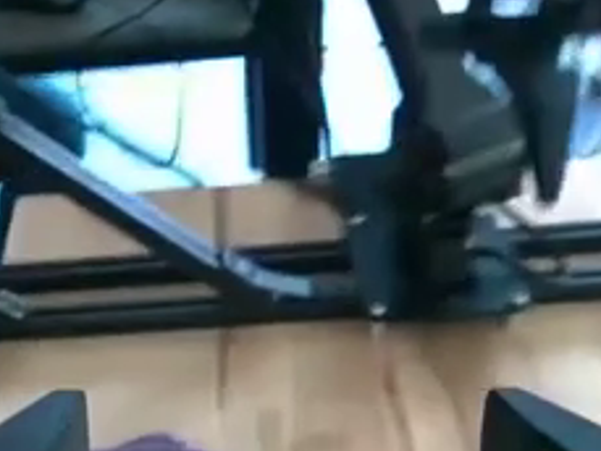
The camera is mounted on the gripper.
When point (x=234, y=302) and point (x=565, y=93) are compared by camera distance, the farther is point (x=234, y=302).
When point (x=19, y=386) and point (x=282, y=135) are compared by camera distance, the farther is point (x=282, y=135).
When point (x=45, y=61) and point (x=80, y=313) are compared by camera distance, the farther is point (x=45, y=61).
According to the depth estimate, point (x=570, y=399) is 610 millimetres from the camera.
